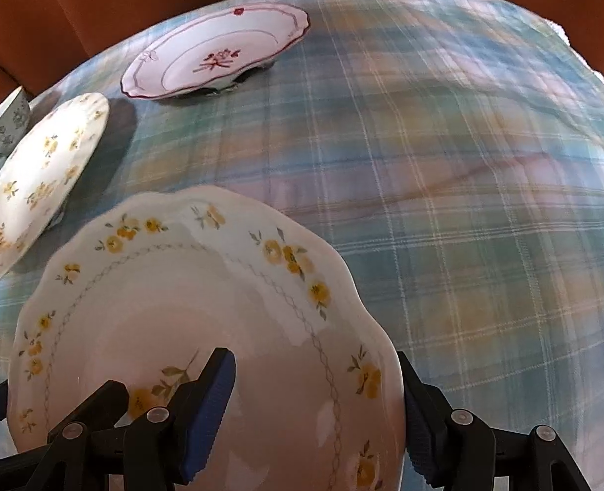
[request] Pick the nearer of point [327, 184] and point [200, 70].
A) point [200, 70] B) point [327, 184]
[reply] B
[request] Pick the nearer of point [527, 70] and point [502, 241].
A) point [502, 241] B) point [527, 70]
[reply] A
[request] Pick the nearer of point [206, 60] and point [482, 452].
A) point [482, 452] B) point [206, 60]
[reply] A
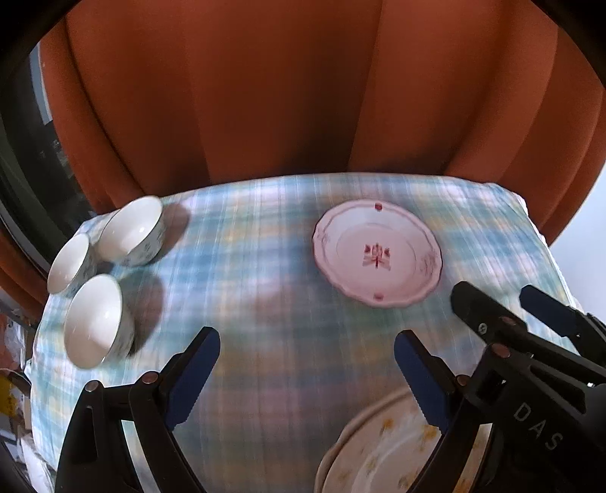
[request] Pick the nearer of point [319, 321] and point [387, 187].
A) point [387, 187] B) point [319, 321]
[reply] B
[request] Pick the nearer of point [317, 363] and point [418, 273].
A) point [418, 273] B) point [317, 363]
[reply] B
[request] Pick the nearer of point [291, 369] and point [464, 123].
A) point [464, 123] B) point [291, 369]
[reply] B
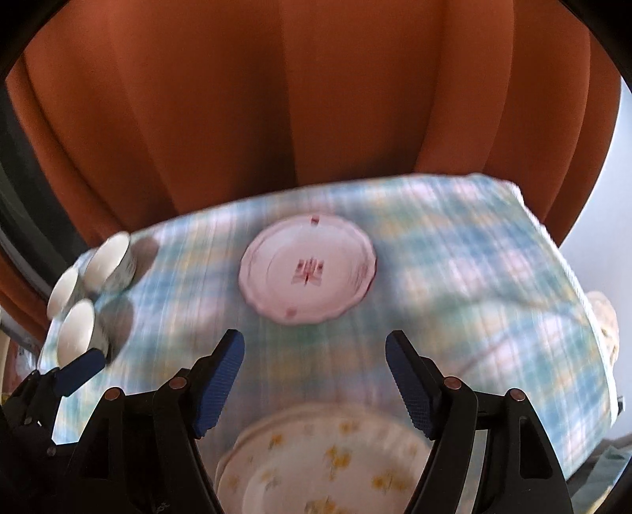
[request] Pick the nearer of point [448, 288] and point [169, 170].
A) point [448, 288] B) point [169, 170]
[reply] A
[request] Pick the nearer of point [235, 422] and point [258, 358].
A) point [258, 358] B) point [235, 422]
[reply] B
[request] Pick the nearer of point [436, 195] and point [518, 328].
A) point [518, 328] B) point [436, 195]
[reply] A
